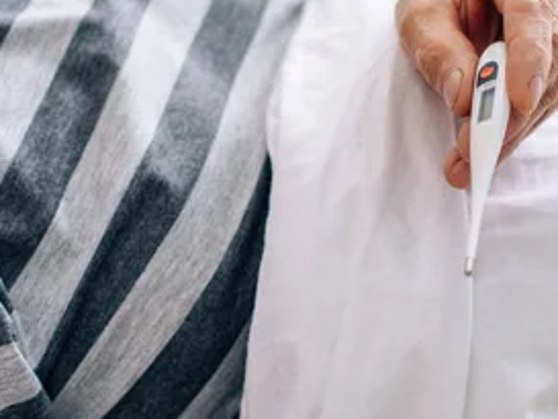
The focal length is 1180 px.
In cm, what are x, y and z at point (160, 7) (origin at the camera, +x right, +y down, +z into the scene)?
(-9, -16, 94)

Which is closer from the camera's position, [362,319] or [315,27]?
[362,319]

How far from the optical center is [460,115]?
2.47 feet

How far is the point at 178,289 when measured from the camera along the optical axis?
0.84m

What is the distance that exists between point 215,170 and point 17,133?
0.47ft

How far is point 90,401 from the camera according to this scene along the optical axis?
0.83 meters

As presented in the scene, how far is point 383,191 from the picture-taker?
0.80 m

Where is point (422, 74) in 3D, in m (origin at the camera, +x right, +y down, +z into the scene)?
(0.10, -0.09, 0.82)

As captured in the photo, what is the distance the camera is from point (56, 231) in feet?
2.67

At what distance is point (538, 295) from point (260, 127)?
25cm

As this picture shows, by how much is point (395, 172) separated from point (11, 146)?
0.27m

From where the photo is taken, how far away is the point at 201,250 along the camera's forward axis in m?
0.85

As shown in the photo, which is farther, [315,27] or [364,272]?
[315,27]

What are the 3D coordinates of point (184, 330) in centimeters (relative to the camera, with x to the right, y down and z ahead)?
(-7, 9, 84)

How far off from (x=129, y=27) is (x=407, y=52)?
220 mm

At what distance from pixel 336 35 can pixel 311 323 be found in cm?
26

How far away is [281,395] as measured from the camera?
0.81 meters

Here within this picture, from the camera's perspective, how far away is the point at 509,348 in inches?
30.0

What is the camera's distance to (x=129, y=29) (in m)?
0.90

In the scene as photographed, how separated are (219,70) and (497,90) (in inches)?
11.4

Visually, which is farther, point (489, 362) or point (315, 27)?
point (315, 27)
